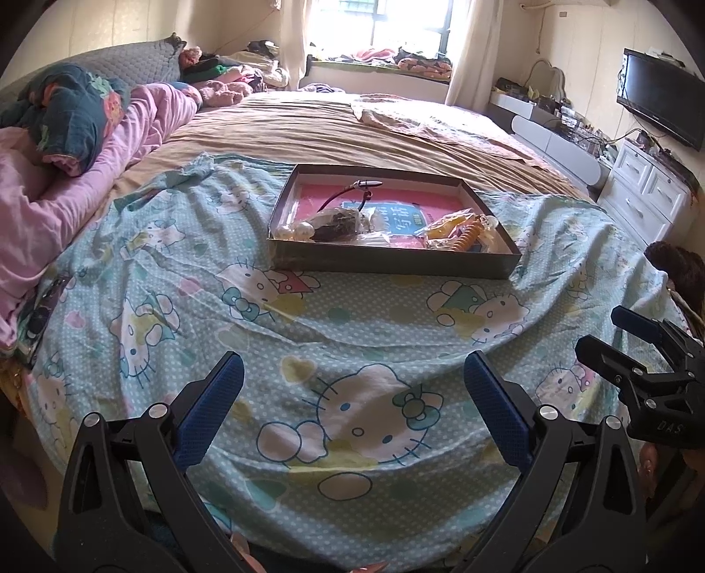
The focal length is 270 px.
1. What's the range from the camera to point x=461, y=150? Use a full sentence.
From the lens, point x=461, y=150 is about 691 mm away.
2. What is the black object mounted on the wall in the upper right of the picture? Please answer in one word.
Television
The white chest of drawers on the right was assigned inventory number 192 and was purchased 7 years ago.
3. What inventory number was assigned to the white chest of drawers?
The white chest of drawers was assigned inventory number 192.
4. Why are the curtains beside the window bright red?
The curtains beside the window are not bright red; they are a pale, whitish colour.
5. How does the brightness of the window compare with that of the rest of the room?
The window is considerably brighter than the rest of the room and appears overexposed.
